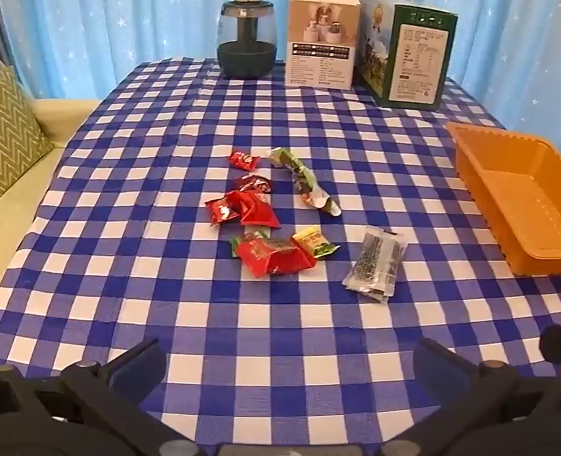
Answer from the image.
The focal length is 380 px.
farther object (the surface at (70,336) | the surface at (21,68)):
surface at (21,68)
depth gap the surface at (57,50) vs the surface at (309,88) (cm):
37
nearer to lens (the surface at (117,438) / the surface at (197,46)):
surface at (117,438)
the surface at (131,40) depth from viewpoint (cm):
103
